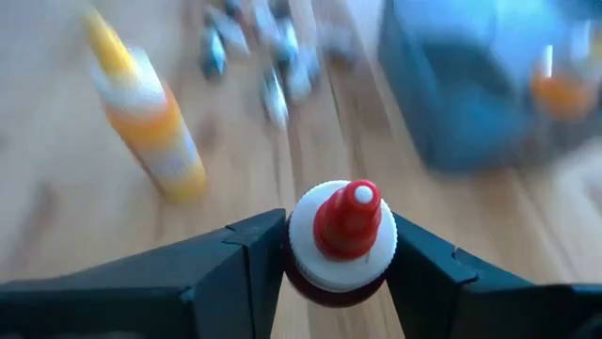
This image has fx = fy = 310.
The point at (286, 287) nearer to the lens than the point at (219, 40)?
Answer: yes
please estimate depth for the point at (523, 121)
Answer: ~19 centimetres
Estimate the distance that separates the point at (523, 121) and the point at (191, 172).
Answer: ~21 centimetres
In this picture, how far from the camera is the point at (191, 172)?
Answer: ~20 centimetres
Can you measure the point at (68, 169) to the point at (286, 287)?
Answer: ~18 centimetres
